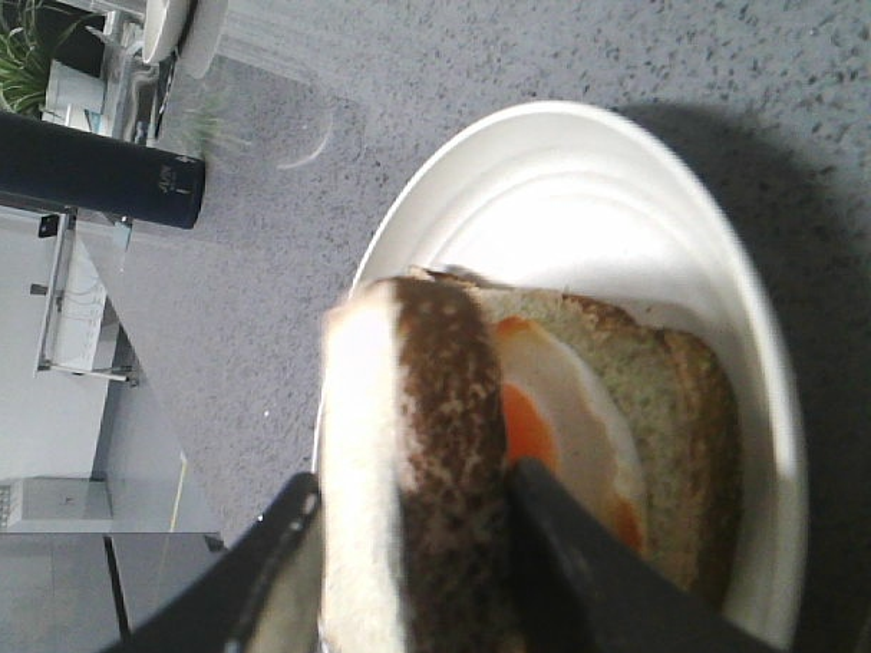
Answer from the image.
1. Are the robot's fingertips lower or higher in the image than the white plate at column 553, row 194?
Lower.
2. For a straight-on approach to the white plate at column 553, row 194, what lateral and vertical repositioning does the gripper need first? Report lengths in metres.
Right by 0.040 m, up by 0.034 m.
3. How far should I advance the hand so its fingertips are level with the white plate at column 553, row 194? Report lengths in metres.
0.115 m.
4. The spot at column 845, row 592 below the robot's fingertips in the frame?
Yes.
